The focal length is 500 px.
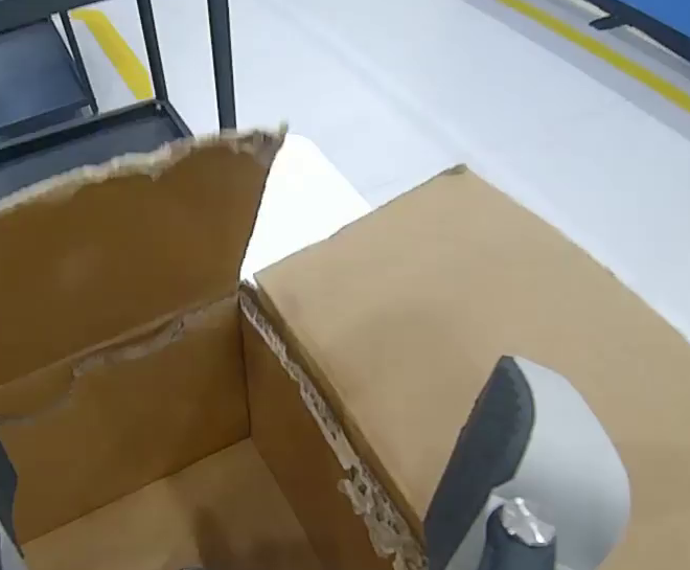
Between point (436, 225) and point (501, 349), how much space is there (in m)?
0.071

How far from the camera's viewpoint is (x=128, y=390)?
23.9 cm

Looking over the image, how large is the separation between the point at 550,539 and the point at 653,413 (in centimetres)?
14.0

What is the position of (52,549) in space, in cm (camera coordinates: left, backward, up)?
(18.1, -27.7, -16.7)

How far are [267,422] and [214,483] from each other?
0.239 feet

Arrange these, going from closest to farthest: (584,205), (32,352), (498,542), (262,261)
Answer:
1. (498,542)
2. (32,352)
3. (262,261)
4. (584,205)

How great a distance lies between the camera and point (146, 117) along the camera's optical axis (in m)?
0.929

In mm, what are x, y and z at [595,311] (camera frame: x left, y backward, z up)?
(-100, -219, -12)

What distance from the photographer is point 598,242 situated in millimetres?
1439

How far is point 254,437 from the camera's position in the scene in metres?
0.323

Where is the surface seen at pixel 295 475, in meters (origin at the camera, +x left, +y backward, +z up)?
(0.027, -0.271, -0.108)

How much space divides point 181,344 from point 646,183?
5.525 ft

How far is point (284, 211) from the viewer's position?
1.685ft

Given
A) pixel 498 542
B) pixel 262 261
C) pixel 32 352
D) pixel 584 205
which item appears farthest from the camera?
pixel 584 205

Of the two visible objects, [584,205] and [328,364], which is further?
[584,205]

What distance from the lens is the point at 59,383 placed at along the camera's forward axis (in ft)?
0.701

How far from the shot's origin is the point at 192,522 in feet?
0.970

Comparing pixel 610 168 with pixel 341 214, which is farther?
pixel 610 168

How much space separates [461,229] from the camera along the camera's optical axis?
0.250m

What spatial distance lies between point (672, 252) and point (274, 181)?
1.291 meters

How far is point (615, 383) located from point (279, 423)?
0.494 feet

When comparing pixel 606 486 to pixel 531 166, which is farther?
pixel 531 166

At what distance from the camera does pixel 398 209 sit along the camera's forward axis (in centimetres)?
26.0
